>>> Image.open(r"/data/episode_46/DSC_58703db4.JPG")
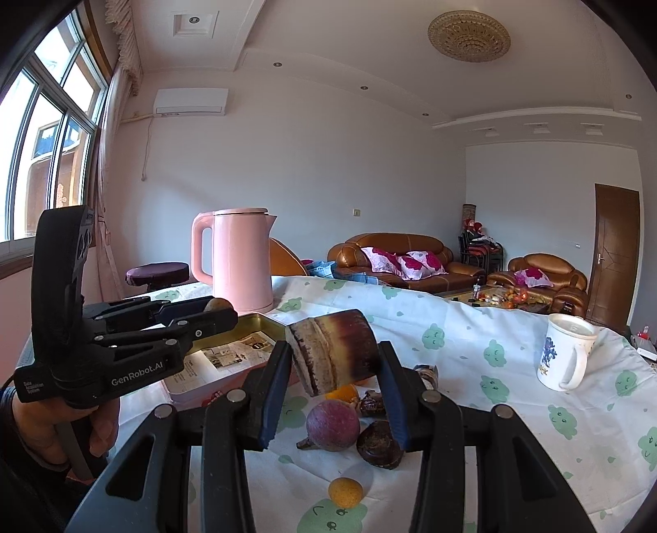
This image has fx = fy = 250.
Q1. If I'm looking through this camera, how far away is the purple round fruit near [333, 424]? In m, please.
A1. ~0.18 metres

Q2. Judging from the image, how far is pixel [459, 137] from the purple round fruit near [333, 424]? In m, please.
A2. ~4.92 metres

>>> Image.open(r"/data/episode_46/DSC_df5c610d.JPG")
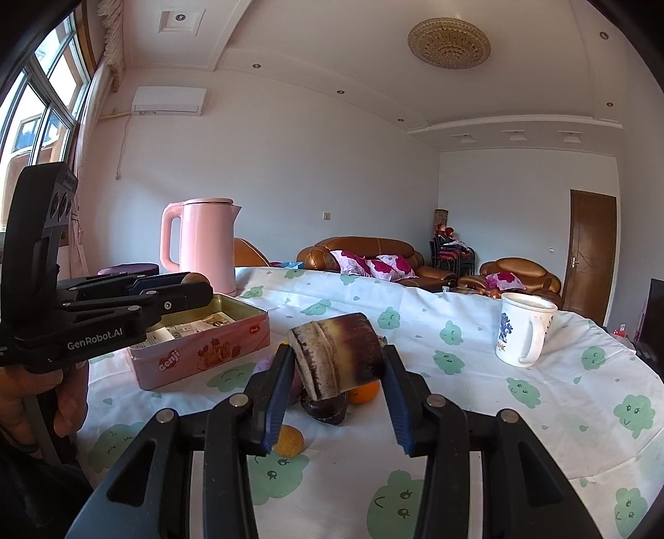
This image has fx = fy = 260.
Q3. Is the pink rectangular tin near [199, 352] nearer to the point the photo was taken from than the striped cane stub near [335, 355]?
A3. no

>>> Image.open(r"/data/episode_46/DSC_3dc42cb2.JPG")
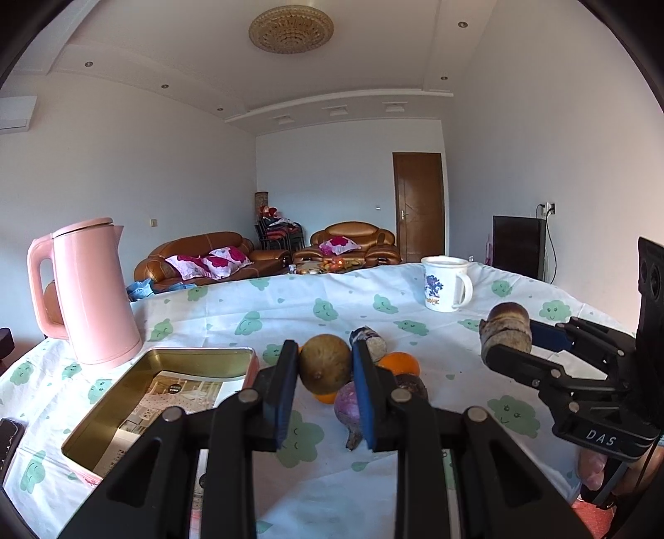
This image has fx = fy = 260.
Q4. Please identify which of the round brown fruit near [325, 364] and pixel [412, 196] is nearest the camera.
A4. the round brown fruit near [325, 364]

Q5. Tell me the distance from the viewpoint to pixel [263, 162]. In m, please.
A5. ~4.41 metres

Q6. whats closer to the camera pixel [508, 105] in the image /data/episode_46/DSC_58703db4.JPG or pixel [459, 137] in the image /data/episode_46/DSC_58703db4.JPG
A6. pixel [508, 105] in the image /data/episode_46/DSC_58703db4.JPG

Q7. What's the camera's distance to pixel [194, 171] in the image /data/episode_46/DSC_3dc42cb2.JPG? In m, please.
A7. ~2.93 metres

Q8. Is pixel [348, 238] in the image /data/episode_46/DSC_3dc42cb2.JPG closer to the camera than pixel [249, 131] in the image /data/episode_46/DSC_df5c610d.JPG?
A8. no

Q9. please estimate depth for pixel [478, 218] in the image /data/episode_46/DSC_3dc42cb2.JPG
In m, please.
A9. ~2.71 metres

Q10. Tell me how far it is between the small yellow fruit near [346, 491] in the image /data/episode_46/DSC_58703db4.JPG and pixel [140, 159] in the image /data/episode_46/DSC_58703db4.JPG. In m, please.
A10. ~2.90 metres

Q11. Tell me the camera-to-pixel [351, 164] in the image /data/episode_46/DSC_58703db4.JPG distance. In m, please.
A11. ~2.92 metres

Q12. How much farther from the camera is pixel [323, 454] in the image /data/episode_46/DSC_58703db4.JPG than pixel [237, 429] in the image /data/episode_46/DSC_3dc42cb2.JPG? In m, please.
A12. 0.13 metres

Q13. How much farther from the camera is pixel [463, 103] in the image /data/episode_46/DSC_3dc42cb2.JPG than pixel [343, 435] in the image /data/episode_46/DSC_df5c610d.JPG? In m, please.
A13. 2.19 metres

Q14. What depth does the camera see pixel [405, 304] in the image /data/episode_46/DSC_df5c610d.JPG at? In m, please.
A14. ~0.48 metres

